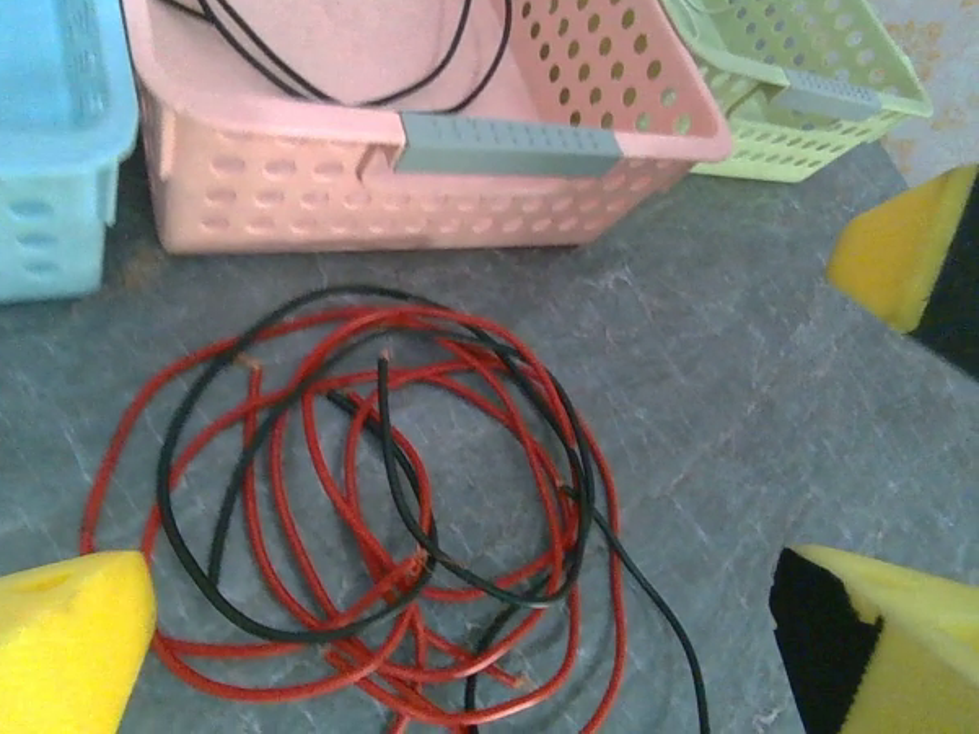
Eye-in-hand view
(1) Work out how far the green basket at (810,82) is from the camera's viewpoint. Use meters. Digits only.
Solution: 0.297
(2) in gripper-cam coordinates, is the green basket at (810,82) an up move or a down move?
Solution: up
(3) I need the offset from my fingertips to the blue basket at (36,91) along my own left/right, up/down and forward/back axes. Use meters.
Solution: 0.148 to the left, 0.055 up, 0.166 forward
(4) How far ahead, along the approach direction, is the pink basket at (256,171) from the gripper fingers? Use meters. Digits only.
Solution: 0.116
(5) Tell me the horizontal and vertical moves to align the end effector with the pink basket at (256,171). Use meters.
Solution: 0.058 to the left, 0.037 up
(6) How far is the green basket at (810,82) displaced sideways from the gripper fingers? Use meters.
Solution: 0.163 to the right
